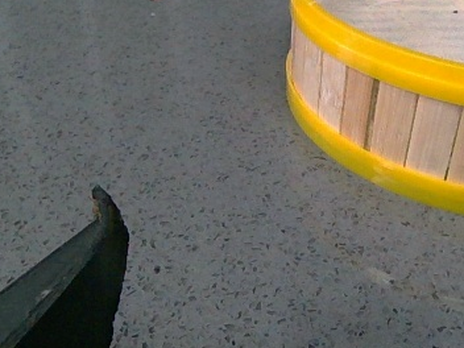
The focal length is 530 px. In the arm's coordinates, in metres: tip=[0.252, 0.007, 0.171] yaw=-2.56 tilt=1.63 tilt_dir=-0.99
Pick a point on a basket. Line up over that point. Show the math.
Basket: pixel (463, 137)
Where the gripper would land: below the image
Offset right in the image ≈ 0.059 m
Offset up in the image ≈ 0.101 m
Image right, in the arm's axes = (cos(yaw), sin(yaw)) = (cos(-2.56), sin(-2.56)) = (-0.836, -0.549)
Image up, in the arm's axes = (-sin(yaw), cos(yaw)) = (0.549, -0.836)
Move = offset right * image right + offset up * image up = 0.059 * (-0.836, -0.549) + 0.101 * (0.549, -0.836) = (0.006, -0.117) m
Target = tip + move = (0.252, 0.007) + (0.006, -0.117) = (0.258, -0.110) m
Distance to move = sqrt(0.006^2 + (-0.117)^2) = 0.117 m
Lined up before moving (within 0.02 m)? 0.117 >= 0.02, so no
